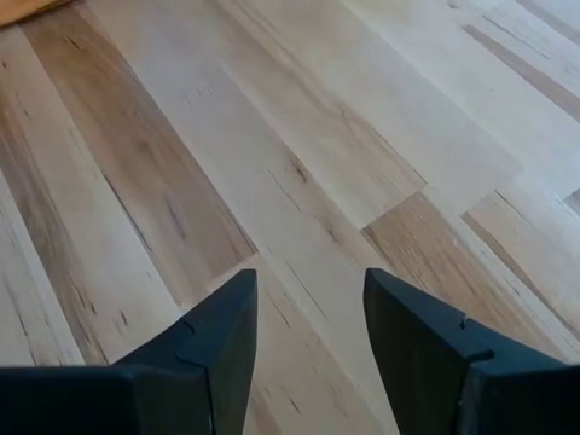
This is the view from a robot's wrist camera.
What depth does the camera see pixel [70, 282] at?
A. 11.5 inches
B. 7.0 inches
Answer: B
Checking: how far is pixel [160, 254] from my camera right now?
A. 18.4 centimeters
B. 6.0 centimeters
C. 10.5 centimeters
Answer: A
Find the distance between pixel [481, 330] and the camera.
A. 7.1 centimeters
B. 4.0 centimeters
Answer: A
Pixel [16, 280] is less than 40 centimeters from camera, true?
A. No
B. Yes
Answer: B
